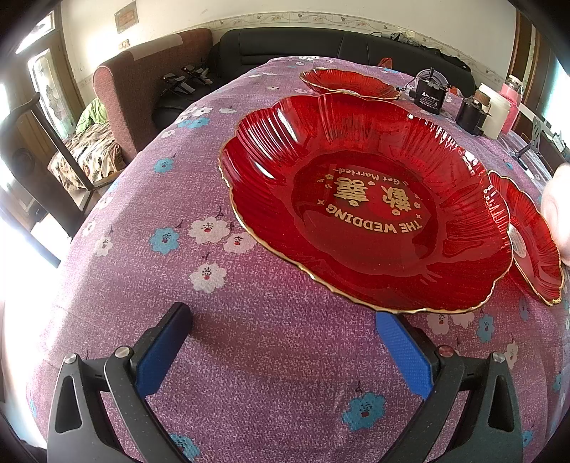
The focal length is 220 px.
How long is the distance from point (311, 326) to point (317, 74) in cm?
37.0

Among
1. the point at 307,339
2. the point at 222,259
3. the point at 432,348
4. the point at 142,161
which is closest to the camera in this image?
the point at 432,348

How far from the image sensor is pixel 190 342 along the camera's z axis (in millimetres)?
97

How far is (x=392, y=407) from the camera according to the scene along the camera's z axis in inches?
3.07

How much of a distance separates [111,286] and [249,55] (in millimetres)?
1557

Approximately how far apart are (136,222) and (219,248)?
72 mm

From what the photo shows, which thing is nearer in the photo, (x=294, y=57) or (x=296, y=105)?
(x=296, y=105)

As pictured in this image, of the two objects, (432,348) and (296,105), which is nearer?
(432,348)

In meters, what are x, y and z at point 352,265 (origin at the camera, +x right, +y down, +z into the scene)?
(0.038, 0.015, 0.120)

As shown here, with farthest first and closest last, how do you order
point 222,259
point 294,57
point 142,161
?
point 294,57
point 142,161
point 222,259

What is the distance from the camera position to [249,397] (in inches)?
3.29

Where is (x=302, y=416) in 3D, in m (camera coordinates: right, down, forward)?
(0.008, 0.085, 0.079)

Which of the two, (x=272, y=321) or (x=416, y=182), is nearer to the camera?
(x=272, y=321)

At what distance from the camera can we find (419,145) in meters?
0.156

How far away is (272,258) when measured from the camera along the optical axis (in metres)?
0.126

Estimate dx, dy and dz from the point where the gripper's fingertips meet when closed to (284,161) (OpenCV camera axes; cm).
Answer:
(0.0, -9.2, 2.5)

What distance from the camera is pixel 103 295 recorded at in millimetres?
103

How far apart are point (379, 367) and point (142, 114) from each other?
52.69 inches

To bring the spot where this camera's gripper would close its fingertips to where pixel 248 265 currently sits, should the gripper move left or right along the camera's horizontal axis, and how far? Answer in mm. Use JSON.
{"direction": "left", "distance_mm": 20}

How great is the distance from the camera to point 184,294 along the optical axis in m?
0.110

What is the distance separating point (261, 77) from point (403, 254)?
1.241 ft

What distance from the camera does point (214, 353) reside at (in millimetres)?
95

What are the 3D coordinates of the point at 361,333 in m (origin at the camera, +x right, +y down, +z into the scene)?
(0.041, 0.049, 0.103)

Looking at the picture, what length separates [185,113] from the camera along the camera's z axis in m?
0.232

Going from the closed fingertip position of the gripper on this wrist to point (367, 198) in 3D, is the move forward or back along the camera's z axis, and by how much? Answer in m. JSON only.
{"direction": "forward", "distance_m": 0.021}

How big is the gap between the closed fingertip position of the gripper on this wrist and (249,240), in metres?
0.040

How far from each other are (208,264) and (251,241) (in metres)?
0.029
